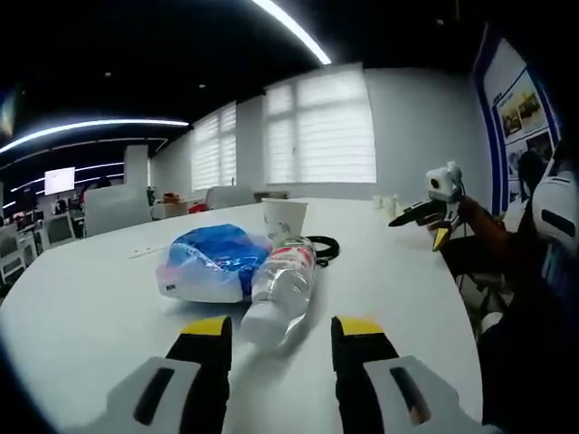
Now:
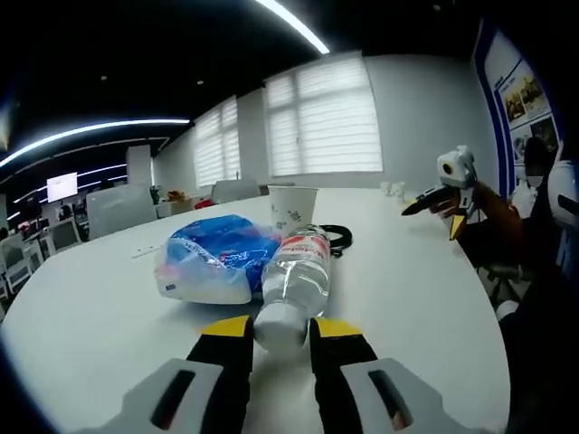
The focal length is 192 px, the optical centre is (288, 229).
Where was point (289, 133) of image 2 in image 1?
[286, 142]
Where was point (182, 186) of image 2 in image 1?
[177, 189]
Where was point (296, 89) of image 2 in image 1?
[295, 99]
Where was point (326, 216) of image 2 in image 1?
[316, 227]
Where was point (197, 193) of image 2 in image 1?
[192, 196]
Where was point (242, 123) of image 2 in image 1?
[241, 129]
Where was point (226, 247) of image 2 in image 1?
[222, 253]
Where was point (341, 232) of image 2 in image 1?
[329, 243]
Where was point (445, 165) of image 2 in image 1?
[433, 180]
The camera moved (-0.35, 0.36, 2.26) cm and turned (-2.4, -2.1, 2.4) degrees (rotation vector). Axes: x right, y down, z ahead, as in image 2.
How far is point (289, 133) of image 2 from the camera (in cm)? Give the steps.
In image 1: (286, 142)
Lens distortion: too large to triangulate
Depth ≈ 261.7 cm
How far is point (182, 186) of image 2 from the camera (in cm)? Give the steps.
In image 1: (177, 189)
Lens distortion: too large to triangulate
Depth ≈ 467.8 cm
